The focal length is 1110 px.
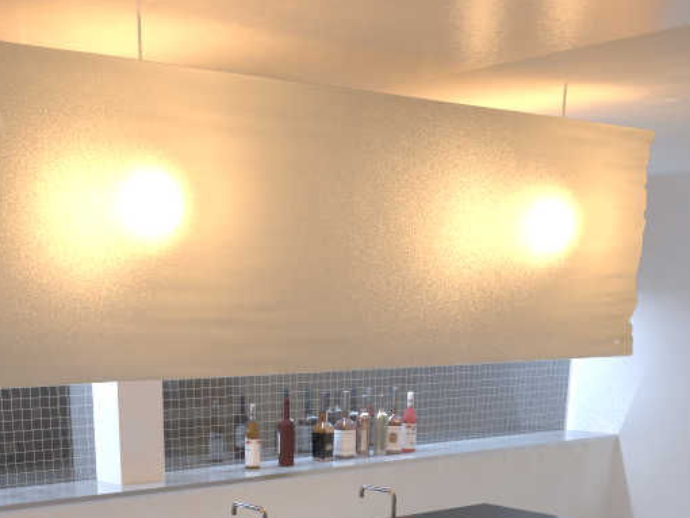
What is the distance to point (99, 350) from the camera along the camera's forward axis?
1.63 meters

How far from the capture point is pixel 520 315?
7.29ft

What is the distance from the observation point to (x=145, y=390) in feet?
9.38

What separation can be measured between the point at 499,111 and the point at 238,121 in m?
0.56

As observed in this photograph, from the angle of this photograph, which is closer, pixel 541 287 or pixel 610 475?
pixel 541 287

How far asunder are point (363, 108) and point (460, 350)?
0.44 m

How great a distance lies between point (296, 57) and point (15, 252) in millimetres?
669

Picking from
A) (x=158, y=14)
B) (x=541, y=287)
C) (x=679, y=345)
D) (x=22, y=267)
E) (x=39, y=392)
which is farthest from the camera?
(x=679, y=345)

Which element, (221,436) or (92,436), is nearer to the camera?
(92,436)

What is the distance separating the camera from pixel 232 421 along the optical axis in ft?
10.5

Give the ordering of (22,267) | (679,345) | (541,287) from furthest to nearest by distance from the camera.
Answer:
(679,345) > (541,287) > (22,267)

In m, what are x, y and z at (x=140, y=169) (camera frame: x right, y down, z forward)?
(-0.29, -0.12, 1.69)

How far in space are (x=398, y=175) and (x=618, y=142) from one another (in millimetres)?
577

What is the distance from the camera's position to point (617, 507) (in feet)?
13.0

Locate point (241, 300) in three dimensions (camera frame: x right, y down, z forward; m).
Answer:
(-0.16, 0.06, 1.80)

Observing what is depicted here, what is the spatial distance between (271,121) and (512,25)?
36 cm

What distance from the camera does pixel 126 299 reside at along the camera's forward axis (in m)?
1.66

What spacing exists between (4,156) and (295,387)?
6.15 ft

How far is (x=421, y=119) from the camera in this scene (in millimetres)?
2050

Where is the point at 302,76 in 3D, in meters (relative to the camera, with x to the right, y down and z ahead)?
(-0.08, -0.29, 2.21)

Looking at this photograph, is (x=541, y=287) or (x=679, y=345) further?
(x=679, y=345)

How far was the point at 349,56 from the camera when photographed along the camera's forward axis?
205 centimetres

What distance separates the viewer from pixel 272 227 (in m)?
1.84
